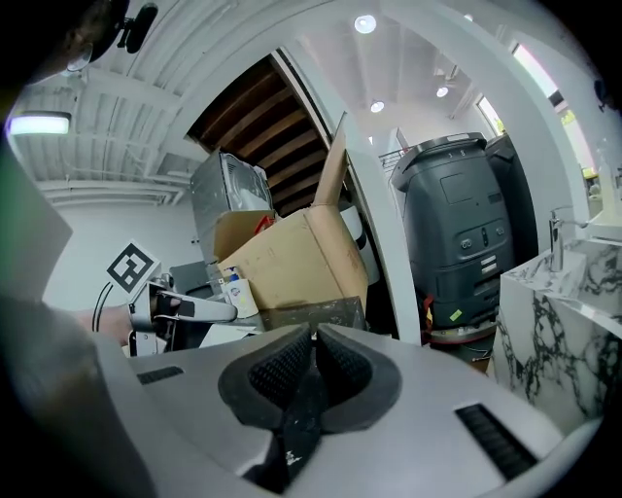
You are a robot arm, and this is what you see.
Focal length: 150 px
1. For this image, determine the depth of point (399,238). [meters] Answer in a sentence.
Measured from the camera, point (399,238) is 0.54 m away.
2. Not the pixel distance, the real one: how far is point (440,236) from point (277,181) in meters? Answer in a sentence.
Between point (440,236) and point (277,181), the distance is 2.13 m.
3. I'd like the distance from the camera to point (371,120). [meters] Answer in a sentence.
Looking through the camera, point (371,120) is about 2.64 m away.
4. Is point (285,184) more remote from the camera than point (440,236)? Yes or no?
yes
